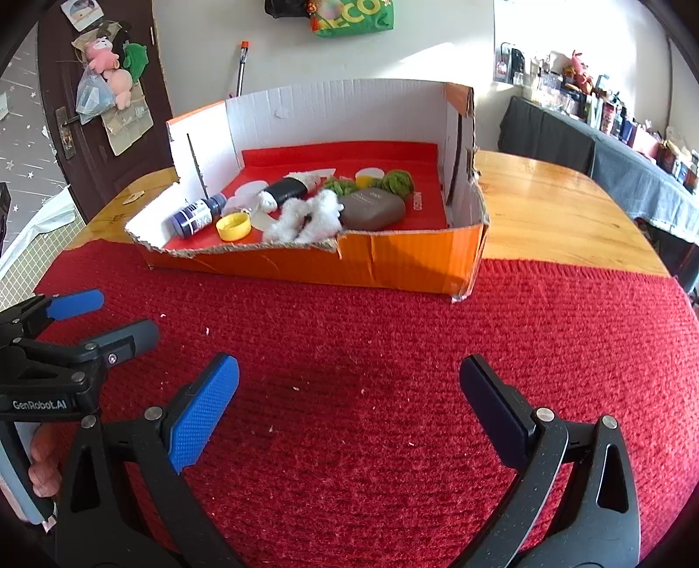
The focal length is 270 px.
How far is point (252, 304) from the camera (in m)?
0.171
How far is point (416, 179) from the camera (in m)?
0.269
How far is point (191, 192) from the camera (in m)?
0.259
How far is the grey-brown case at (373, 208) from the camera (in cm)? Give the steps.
Physical span ≈ 5.0 cm
Opposite edges: (341, 211), (405, 207)
Span in pixels = √((405 − 341)² + (211 − 207)²) = 64 px
Depth = focal length × physical span ÷ span in pixels = 270 × 5.0 ÷ 64 = 21.1 cm
